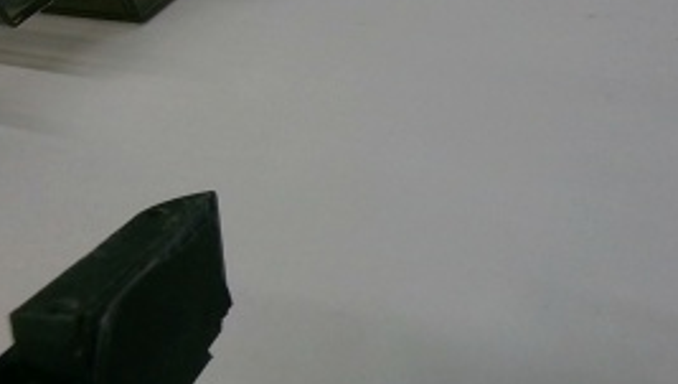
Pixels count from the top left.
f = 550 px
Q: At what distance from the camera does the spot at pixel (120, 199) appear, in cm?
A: Around 21.9 centimetres
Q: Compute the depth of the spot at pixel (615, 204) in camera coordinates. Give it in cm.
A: Around 17.7 centimetres
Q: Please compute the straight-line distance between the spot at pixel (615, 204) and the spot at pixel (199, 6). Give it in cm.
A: Around 25.5 centimetres
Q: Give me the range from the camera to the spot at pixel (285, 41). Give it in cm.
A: Around 28.5 centimetres
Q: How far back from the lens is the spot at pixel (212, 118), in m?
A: Around 0.248 metres
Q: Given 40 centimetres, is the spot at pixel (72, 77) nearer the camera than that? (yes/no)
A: Yes
